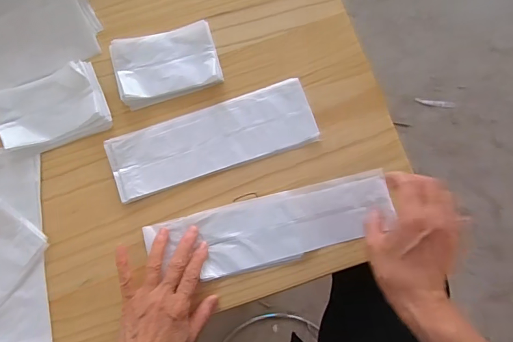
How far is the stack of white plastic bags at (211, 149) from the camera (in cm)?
49.8
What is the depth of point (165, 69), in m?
0.495
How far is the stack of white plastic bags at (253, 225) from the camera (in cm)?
47.8
